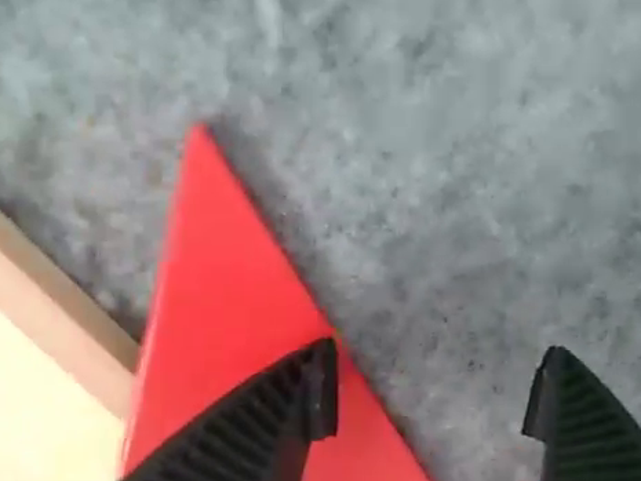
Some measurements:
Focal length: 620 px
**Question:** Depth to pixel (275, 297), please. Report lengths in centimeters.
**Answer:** 12.3 cm

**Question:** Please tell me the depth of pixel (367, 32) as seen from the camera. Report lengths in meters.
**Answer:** 0.108 m

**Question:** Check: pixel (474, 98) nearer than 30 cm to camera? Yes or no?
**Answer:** yes

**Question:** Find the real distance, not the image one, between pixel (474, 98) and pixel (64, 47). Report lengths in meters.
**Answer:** 0.072 m

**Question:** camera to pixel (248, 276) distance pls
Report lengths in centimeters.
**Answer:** 12.0 cm

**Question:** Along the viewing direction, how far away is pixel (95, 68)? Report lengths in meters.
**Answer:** 0.112 m

